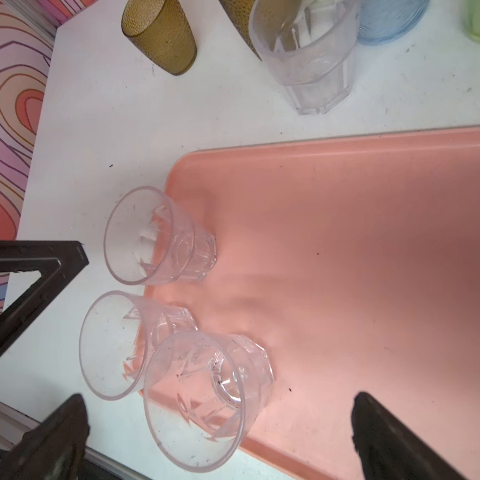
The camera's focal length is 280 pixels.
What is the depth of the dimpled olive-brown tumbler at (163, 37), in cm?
34.8
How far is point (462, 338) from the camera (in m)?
0.196
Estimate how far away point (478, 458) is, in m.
0.181
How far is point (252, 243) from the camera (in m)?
0.288
